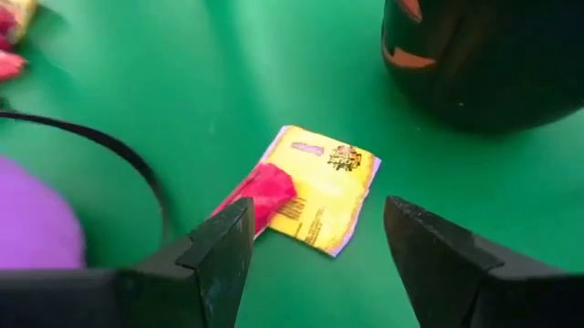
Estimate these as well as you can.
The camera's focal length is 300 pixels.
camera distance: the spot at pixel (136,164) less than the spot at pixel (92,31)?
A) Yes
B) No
A
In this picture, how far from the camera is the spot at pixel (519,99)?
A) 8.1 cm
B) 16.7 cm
B
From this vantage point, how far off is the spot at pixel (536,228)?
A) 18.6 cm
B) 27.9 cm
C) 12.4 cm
A
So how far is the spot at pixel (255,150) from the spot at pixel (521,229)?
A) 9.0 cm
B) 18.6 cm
B
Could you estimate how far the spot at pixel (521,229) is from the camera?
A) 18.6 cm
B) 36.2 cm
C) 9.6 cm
A
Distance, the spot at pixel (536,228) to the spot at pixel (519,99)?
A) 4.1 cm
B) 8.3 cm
B
